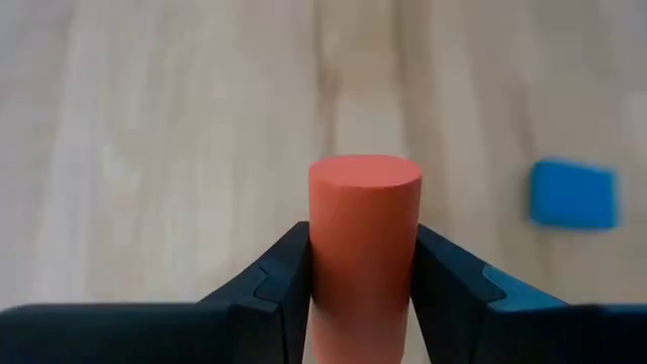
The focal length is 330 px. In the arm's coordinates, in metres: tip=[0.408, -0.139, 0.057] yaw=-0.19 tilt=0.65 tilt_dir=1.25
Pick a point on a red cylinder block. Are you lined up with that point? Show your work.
Red cylinder block: pixel (364, 216)
Going straight down, the gripper lands at: (356, 242)
Offset right in the image ≈ -0.005 m, ignoring height (the point only appears right of the landing spot because of the viewpoint)
Offset up in the image ≈ 0.001 m
Image right, in the arm's axes = (cos(yaw), sin(yaw)) = (cos(-0.19), sin(-0.19)) = (0.982, -0.189)
Image up, in the arm's axes = (-sin(yaw), cos(yaw)) = (0.189, 0.982)
Move = offset right × image right + offset up × image up = -0.005 × (0.982, -0.189) + 0.001 × (0.189, 0.982) = (-0.005, 0.002) m
Goal = tip + move = (0.408, -0.139) + (-0.005, 0.002) = (0.403, -0.137) m
Length of the move = √((-0.005)² + 0.002²) = 0.005 m
Lined up (within 0.02 m)? 0.005 < 0.02, so yes
